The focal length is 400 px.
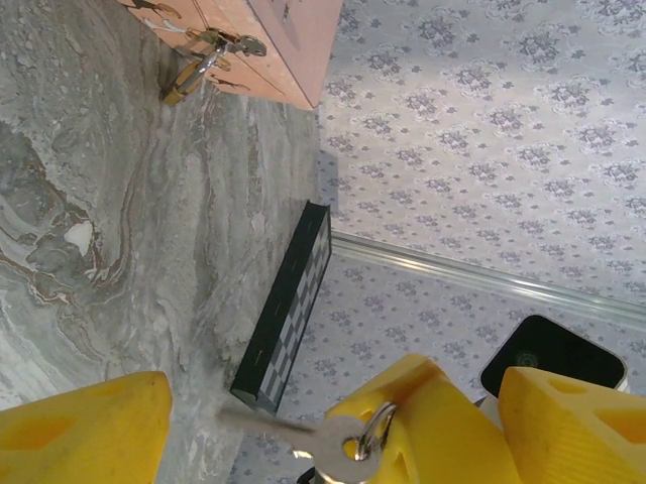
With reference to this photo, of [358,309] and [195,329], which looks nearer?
[195,329]

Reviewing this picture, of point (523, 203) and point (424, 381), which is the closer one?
point (424, 381)

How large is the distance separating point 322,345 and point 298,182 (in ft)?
1.31

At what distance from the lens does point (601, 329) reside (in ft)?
2.88

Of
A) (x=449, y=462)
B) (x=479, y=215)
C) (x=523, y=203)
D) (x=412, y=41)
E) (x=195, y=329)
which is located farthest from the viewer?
(x=479, y=215)

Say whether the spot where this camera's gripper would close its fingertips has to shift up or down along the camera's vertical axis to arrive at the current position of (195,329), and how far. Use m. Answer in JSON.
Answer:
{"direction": "down", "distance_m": 0.055}

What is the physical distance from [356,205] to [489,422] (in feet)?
2.63

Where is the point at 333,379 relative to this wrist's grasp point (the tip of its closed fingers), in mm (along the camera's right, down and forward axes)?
(11, 255, 743)

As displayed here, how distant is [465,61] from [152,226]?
46.7 cm

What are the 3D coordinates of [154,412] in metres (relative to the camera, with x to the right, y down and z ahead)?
(-0.038, 0.037, 0.086)

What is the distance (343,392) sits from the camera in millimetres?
821

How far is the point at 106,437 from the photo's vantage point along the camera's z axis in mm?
68

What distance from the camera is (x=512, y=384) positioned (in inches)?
3.43

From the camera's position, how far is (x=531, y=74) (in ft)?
1.74

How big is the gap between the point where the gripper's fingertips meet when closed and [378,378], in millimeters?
15

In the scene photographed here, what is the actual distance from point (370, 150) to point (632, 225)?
1.577ft

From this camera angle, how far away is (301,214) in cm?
71.1

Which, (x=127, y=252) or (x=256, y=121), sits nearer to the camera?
(x=127, y=252)

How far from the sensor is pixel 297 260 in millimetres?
665

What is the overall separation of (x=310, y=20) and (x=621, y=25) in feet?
1.33

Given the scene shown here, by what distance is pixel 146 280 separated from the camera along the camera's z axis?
308 mm

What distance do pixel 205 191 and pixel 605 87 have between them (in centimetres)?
52.3

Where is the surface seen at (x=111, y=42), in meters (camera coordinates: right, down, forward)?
(-0.122, -0.112, 0.220)

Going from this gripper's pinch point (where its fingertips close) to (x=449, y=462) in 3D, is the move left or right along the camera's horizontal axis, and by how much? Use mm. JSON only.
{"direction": "right", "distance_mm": 24}

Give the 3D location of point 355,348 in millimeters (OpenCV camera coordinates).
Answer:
(61, 232, 870)

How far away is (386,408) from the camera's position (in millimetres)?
86

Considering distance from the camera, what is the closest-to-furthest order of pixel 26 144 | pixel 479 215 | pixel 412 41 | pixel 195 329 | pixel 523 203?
pixel 26 144 → pixel 195 329 → pixel 412 41 → pixel 523 203 → pixel 479 215
